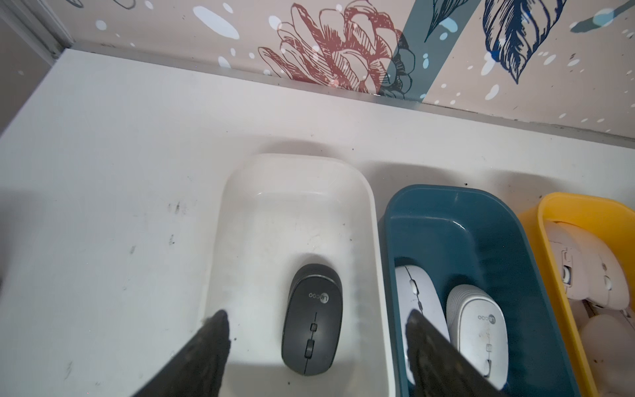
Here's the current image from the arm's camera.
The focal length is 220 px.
Estimate how far from the lens the spot at <464, 47> is. Tell me briefly.
Answer: The depth of the spot at <464, 47> is 34.5 cm.
Guess how far the spot at <287, 347> is from the lens. Tell me briefly.
Answer: The depth of the spot at <287, 347> is 21.7 cm.
Can you tell me which is farther away, the spot at <344, 349> or the spot at <171, 112>? Answer in a sentence.
Answer: Comparing the spot at <171, 112> and the spot at <344, 349>, the more distant object is the spot at <171, 112>.
Give the depth of the spot at <76, 210> relative to the camera. Answer in a sentence.
Answer: The picture puts the spot at <76, 210> at a depth of 26.1 cm.
What's the depth to the spot at <580, 76>? Answer in a sentence.
Answer: The spot at <580, 76> lies at roughly 36.9 cm from the camera.
Let me know the depth of the spot at <52, 301>. Tell me briefly.
Answer: The spot at <52, 301> sits 22.6 cm from the camera.
